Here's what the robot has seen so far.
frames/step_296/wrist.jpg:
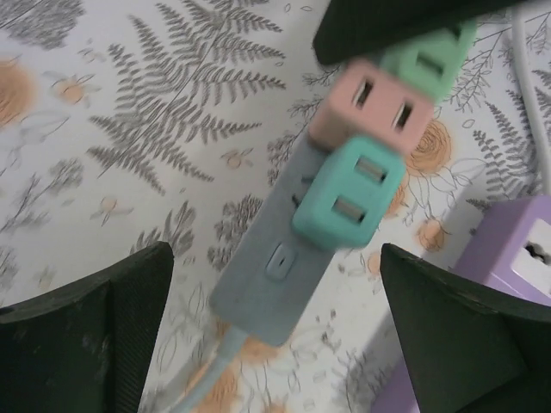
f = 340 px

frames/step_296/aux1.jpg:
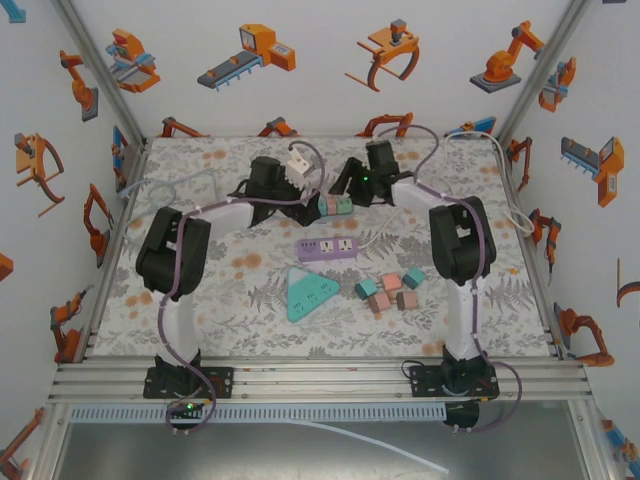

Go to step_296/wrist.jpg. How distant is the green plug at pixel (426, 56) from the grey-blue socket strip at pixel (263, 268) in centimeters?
Estimated: 10.9 cm.
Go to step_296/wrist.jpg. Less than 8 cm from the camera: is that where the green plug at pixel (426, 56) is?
No
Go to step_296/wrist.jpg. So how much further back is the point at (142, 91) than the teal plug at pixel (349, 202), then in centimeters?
It's 7.4 cm farther away.
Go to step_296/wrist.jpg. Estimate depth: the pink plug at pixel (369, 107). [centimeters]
The pink plug at pixel (369, 107) sits about 13.0 cm away.
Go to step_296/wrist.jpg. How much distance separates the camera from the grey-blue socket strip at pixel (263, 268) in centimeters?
Approximately 14.2 cm.
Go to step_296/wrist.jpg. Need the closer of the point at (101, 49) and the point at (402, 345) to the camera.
The nearer one is the point at (402, 345).
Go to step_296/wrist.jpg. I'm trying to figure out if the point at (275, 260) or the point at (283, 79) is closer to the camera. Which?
The point at (275, 260) sits closer.
